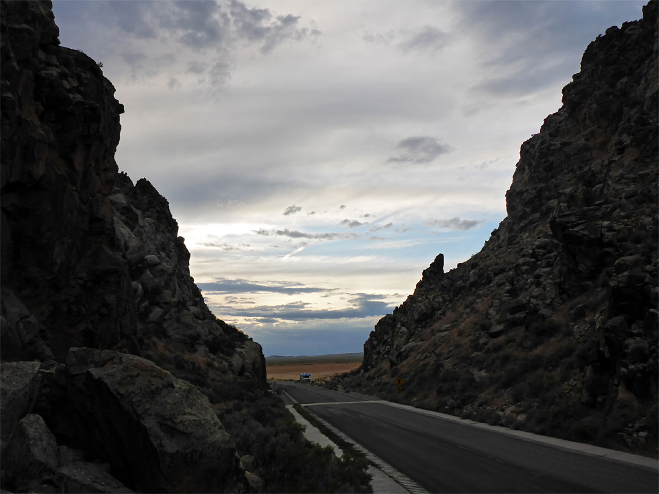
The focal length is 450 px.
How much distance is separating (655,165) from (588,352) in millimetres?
18369

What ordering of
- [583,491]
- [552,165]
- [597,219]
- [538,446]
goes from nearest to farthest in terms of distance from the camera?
[583,491], [538,446], [597,219], [552,165]

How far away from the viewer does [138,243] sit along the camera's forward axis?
40250 millimetres

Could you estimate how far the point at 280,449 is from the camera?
1368 centimetres

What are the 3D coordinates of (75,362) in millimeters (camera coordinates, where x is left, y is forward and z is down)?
(5381, 9539, 2454)

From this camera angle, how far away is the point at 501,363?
3347 cm

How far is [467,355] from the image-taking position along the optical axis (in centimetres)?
3966

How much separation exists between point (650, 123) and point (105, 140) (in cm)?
3944

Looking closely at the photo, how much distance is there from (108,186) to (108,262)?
5131mm

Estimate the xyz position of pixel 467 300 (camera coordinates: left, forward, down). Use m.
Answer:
(-16.93, 55.31, 6.57)

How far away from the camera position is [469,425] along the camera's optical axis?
2473cm

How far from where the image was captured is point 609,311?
21.8 m

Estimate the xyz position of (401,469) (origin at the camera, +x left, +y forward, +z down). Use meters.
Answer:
(-2.40, 15.02, 7.43)

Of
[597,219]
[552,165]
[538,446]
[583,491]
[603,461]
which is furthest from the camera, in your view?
[552,165]

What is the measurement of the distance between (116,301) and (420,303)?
51.0 m

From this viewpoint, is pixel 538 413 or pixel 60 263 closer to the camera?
pixel 60 263

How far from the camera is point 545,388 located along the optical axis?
25.0m

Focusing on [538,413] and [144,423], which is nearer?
[144,423]

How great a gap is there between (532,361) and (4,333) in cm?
2831

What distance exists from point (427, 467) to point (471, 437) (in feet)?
21.9

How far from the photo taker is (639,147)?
36.2m

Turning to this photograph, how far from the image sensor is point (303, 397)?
50.0 m

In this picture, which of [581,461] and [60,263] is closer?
[581,461]
